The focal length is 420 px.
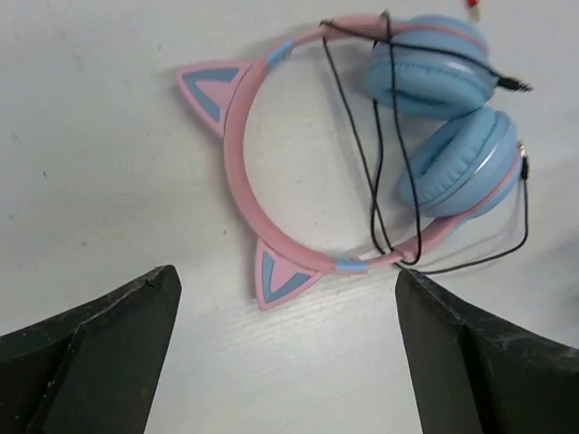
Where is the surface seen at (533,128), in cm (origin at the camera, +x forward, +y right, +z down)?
(37.1, 21.8, -7.9)

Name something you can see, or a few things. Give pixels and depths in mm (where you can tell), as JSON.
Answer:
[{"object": "thin black cable", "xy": [379, 152]}, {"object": "pink cat-ear headband", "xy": [239, 152], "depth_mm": 296}]

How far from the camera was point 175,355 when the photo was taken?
0.300m

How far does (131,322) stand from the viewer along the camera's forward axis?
11.3cm

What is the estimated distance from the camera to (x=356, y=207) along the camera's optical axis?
33.3cm

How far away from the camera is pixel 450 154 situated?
0.277 meters

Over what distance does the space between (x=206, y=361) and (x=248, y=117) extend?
0.595 ft

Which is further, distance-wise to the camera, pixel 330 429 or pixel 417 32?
pixel 330 429

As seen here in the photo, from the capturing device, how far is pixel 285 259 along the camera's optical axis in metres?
0.298

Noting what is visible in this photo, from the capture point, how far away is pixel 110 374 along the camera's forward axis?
0.101m

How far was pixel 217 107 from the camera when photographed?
0.287 metres

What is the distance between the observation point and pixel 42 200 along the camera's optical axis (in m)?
0.283

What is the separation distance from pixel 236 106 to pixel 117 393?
0.720ft

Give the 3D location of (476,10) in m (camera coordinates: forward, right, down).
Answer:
(0.359, 0.160, -0.177)

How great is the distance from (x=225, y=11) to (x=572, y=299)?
38.7cm

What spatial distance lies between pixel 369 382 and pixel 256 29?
11.31 inches

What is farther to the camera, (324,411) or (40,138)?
(324,411)

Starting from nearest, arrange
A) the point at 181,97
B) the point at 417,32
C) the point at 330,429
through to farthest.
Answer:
the point at 417,32, the point at 181,97, the point at 330,429
